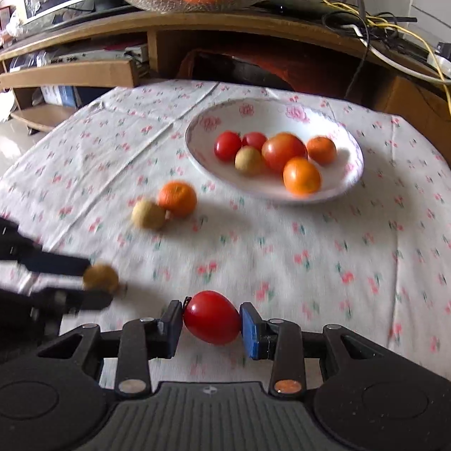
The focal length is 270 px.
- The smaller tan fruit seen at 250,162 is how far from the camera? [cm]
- about 23.2 centimetres
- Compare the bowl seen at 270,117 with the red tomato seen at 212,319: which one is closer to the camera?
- the red tomato
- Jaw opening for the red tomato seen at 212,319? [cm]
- about 3.0 centimetres
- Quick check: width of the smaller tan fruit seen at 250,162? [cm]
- about 2.8 centimetres
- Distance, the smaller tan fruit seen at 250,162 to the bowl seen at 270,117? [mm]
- about 112 millimetres
